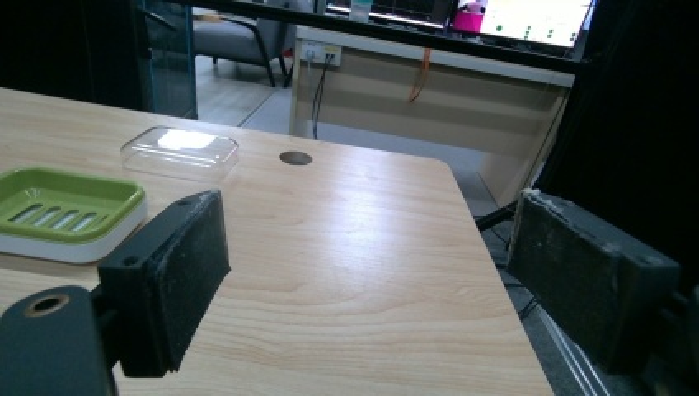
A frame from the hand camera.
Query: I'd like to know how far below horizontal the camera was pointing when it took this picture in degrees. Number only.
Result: 29
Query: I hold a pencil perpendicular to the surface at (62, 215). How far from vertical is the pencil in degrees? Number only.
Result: 5
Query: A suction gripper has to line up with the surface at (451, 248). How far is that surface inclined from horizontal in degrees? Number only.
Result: 0
